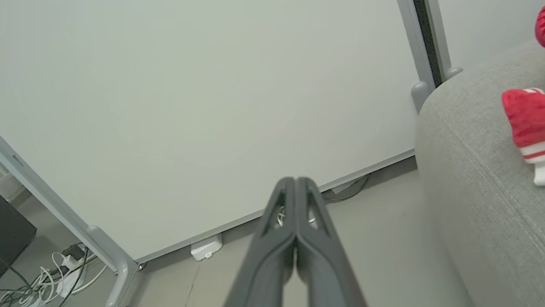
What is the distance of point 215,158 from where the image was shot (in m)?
0.833

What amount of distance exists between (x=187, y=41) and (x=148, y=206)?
1.545ft

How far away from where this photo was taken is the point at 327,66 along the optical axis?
28.03 inches

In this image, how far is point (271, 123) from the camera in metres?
0.782

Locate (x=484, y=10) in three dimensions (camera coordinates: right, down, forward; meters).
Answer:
(0.439, -0.298, 0.640)

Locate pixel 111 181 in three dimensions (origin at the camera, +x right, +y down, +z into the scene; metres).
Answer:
(-0.426, 0.076, 0.881)

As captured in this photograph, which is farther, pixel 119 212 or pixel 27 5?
pixel 119 212

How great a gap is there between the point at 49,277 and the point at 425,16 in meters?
1.627

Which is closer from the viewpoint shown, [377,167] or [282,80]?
[282,80]

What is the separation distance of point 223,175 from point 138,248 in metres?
0.386

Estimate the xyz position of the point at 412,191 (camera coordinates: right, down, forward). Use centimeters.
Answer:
(35.6, 9.7, 79.4)

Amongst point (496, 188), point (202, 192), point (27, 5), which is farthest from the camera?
point (202, 192)

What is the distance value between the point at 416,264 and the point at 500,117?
407mm

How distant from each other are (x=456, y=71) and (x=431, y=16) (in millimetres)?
137

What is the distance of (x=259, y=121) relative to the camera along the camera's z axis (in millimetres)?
780

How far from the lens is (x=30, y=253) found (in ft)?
6.178

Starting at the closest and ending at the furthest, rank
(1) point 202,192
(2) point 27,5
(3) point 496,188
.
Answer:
(3) point 496,188
(2) point 27,5
(1) point 202,192

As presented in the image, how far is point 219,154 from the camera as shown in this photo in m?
0.829

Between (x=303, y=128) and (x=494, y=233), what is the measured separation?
1.818 feet

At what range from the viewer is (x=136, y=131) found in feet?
2.640

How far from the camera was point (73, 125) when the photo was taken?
804 millimetres

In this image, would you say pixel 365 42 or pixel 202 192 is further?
pixel 202 192

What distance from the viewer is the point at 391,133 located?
782mm
